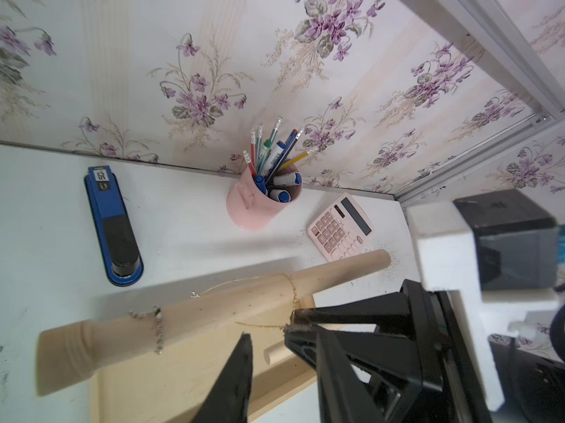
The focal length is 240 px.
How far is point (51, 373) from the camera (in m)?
0.09
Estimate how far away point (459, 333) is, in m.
0.14
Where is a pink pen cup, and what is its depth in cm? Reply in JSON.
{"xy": [254, 209], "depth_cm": 37.5}
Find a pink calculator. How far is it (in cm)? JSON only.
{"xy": [340, 231], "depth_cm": 53.3}
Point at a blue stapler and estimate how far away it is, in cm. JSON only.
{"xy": [124, 268], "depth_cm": 27.8}
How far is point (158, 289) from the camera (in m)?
0.33
